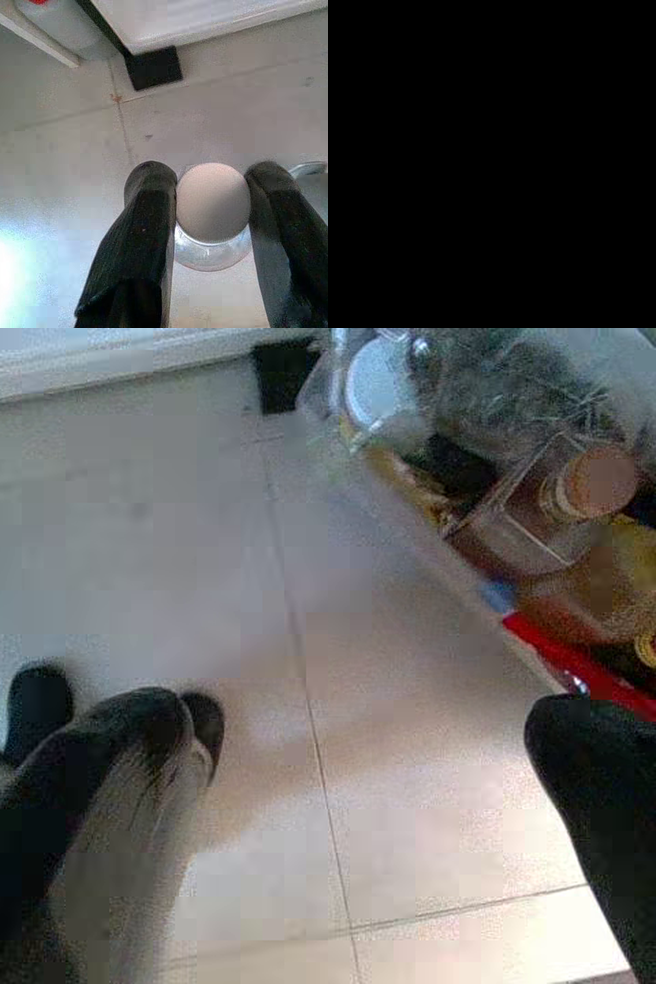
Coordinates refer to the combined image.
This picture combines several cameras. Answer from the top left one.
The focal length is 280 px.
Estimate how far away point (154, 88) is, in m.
0.616
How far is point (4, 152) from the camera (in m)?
0.675
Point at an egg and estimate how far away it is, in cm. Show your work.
Position in the image: (212, 201)
Endpoints: (213, 162), (213, 242)
Size in pixels = 242 - 162 = 80 px
Actual size: about 2.7 cm
Depth = focal length * actual size / size in pixels = 280 * 2.7 / 80 = 9.4 cm
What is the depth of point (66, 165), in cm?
66.3
